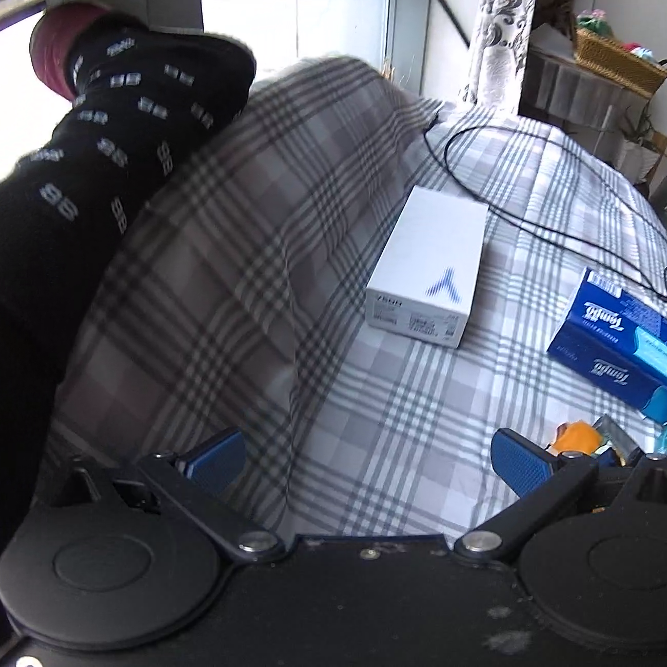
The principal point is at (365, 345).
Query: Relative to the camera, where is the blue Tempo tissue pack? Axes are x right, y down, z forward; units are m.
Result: [0.217, -0.001, 0.298]
